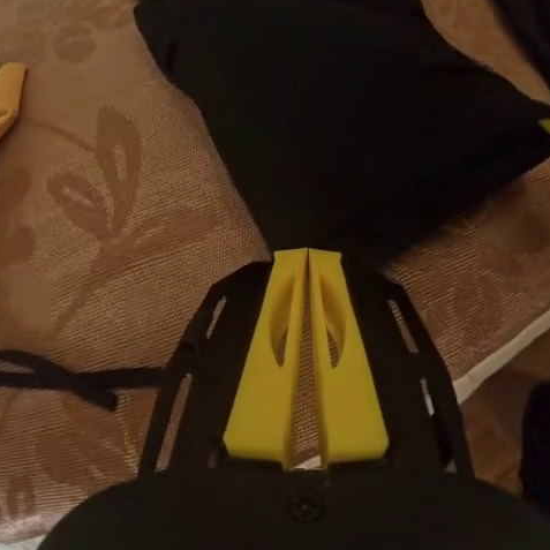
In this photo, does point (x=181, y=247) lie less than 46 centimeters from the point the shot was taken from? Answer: yes
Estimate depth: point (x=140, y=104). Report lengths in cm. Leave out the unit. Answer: 29.8
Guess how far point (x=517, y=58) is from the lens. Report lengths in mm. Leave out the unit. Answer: 312
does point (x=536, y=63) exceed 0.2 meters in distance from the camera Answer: yes
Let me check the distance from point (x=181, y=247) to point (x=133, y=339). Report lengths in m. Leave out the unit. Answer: 0.092
